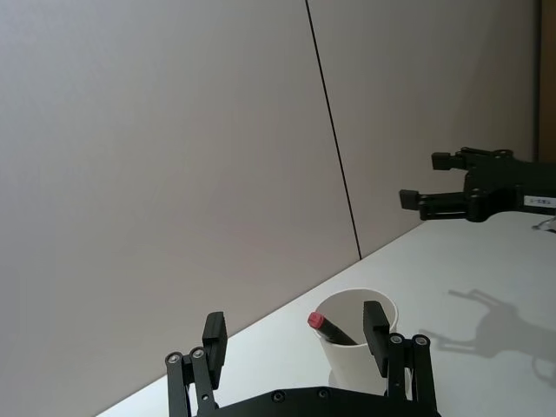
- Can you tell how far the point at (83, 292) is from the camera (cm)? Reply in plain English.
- The depth of the point at (83, 292) is 43.3 cm.
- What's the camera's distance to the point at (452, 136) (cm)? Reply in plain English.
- Measured from the camera, the point at (452, 136) is 70.0 cm away.
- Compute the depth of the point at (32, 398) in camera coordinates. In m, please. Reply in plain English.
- Along the camera's viewing axis, the point at (32, 398) is 0.425 m out.
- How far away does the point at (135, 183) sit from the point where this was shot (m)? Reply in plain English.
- Seen from the camera, the point at (135, 183) lies at a depth of 0.437 m.
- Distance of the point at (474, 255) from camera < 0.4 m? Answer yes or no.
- no
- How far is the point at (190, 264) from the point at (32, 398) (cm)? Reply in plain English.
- The real-world distance between the point at (190, 264) and the point at (32, 398) is approximately 24.9 cm.
